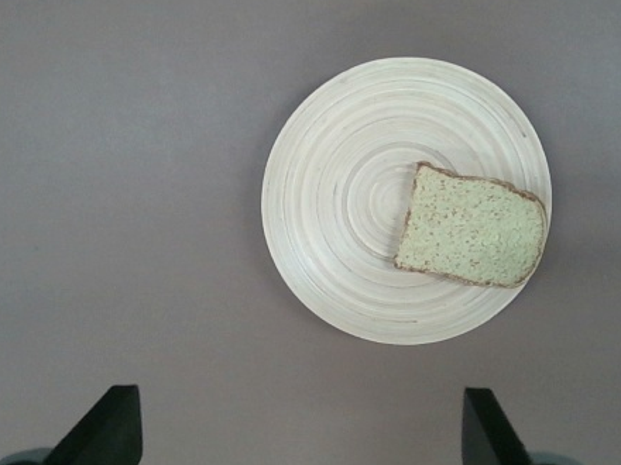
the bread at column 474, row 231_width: 14 centimeters
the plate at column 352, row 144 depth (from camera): 59 centimeters
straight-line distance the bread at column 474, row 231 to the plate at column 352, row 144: 16 centimeters
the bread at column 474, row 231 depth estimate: 57 centimeters
